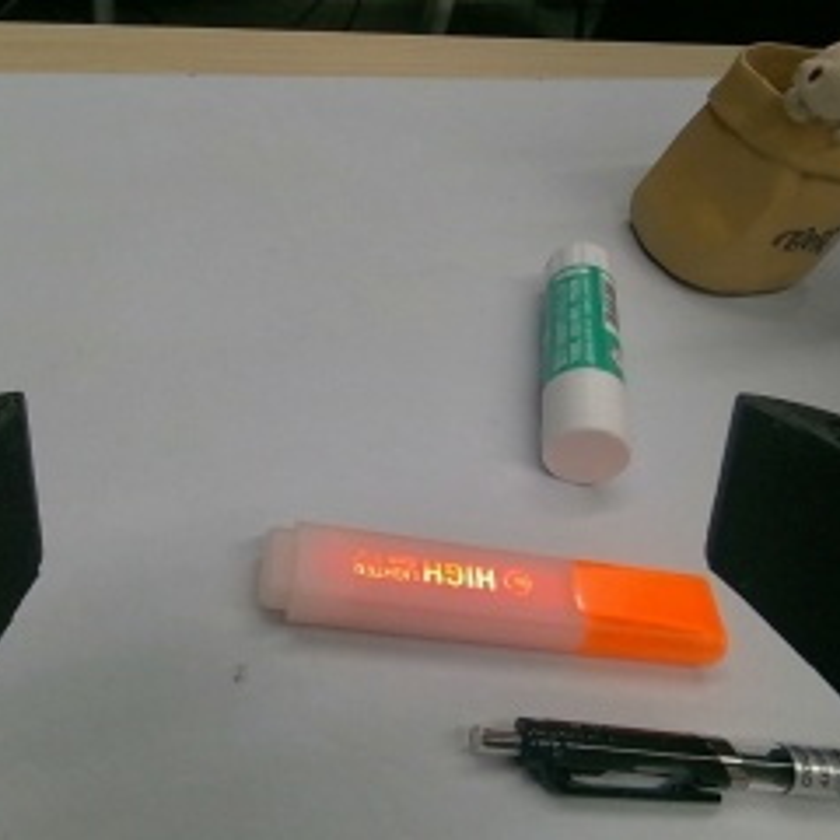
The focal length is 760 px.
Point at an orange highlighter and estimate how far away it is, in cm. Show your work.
Position in the image: (491, 589)
Edges: (259, 568), (722, 622)
Span in pixels = √((722 − 259)² + (622 − 568)²) = 466 px
True span ≈ 12.2 cm
Distance from the camera = focal length × true span / span in pixels = 760 × 12.2 / 466 = 19.9 cm
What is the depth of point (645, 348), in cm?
28.7
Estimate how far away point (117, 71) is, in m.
0.375
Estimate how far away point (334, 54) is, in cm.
43.8
